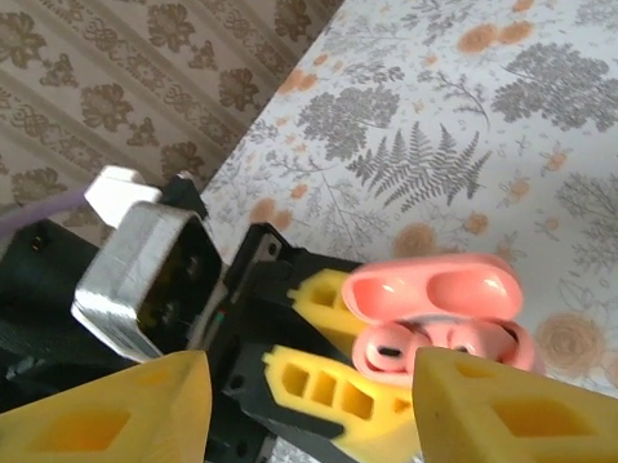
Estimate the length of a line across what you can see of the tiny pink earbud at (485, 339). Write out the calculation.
Actual size ~ 1.8 cm
Edges: (451, 329), (513, 347)
Apparent size = sqrt((513 - 451)**2 + (347 - 329)**2) = 65 px
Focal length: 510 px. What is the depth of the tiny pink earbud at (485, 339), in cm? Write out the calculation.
Depth = focal length * actual size / apparent size = 510 * 1.8 / 65 = 14.1 cm
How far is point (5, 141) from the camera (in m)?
0.625
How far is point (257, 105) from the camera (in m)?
0.804
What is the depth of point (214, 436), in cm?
19.6
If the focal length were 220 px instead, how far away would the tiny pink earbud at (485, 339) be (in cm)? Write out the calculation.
Depth = focal length * actual size / apparent size = 220 * 1.8 / 65 = 6.1 cm
